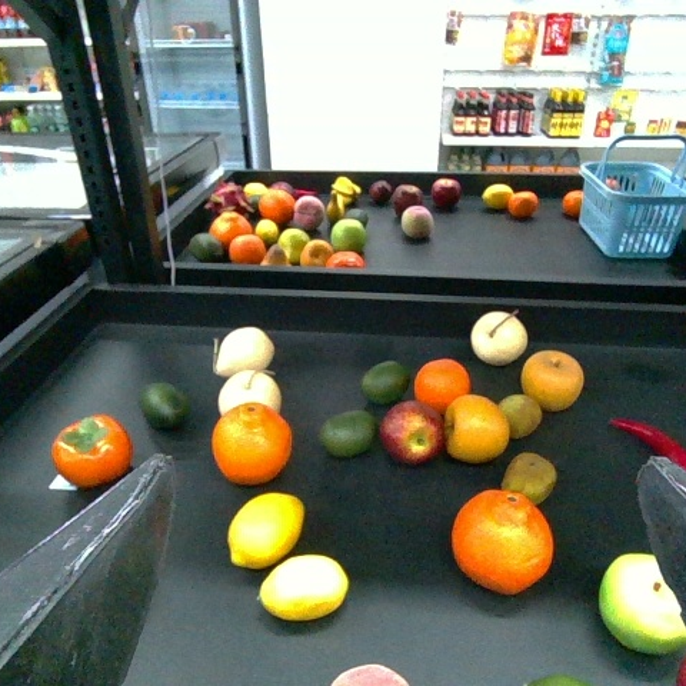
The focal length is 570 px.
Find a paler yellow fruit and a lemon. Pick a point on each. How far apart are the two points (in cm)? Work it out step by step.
Paler yellow fruit: at (303, 586), depth ≈ 54.9 cm
Lemon: at (266, 529), depth ≈ 60.1 cm
Offset across the image ≈ 5.9 cm
Depth offset = 60.1 - 54.9 = 5.2 cm
Distance = sqrt(offset across the image^2 + depth offset^2) = sqrt(5.9^2 + 5.2^2) = 7.9 cm
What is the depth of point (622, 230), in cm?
130.8
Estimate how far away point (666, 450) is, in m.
0.731
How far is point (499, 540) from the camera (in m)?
0.558
